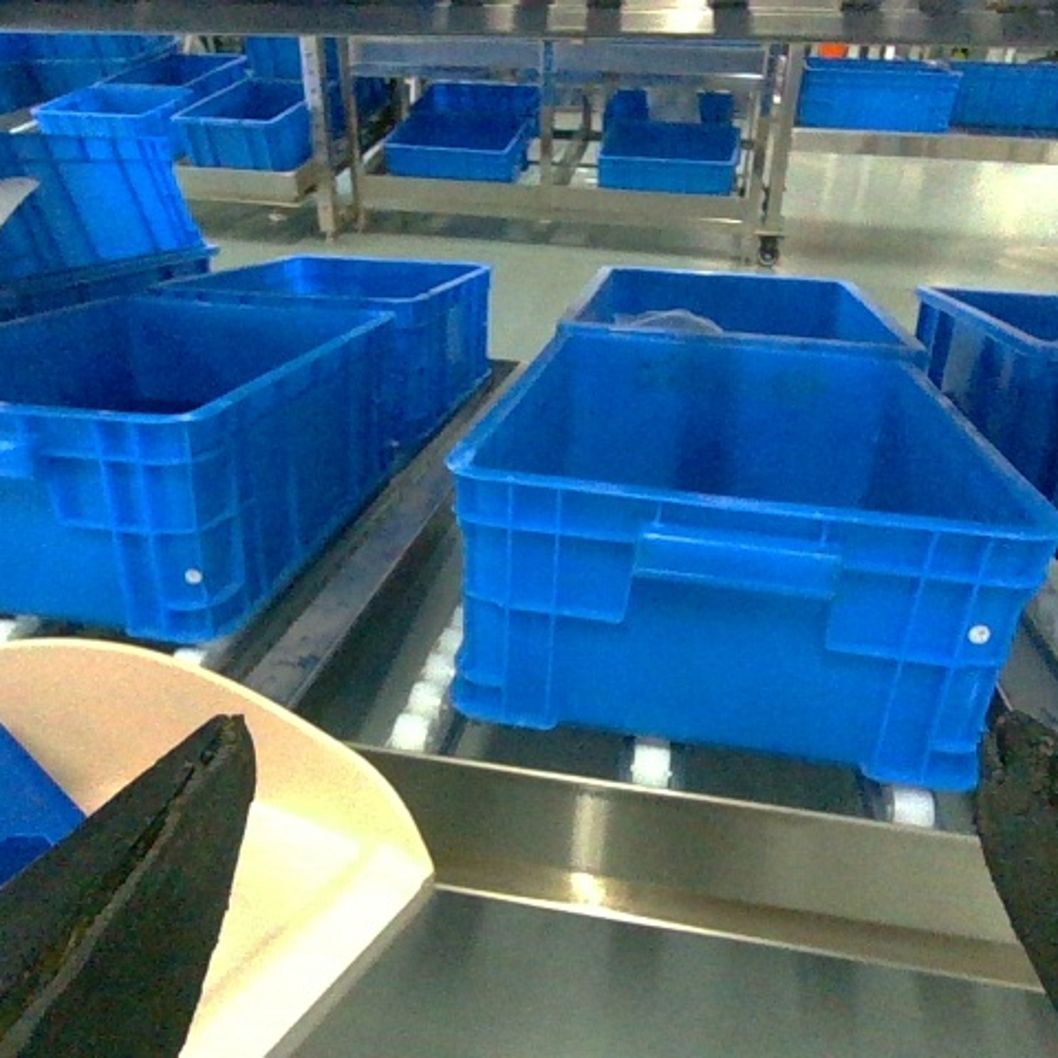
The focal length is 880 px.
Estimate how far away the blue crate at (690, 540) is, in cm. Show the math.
Real size ≈ 30.2 cm
Endpoints: (457, 505), (1032, 592)
Size in the image = √((1032 - 457)² + (592 - 505)²) = 582 px
Distance = focal length × real size / size in the image = 880 × 30.2 / 582 = 45.7 cm
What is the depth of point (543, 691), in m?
0.53
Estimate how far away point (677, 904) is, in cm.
49.5
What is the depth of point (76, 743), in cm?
30.4
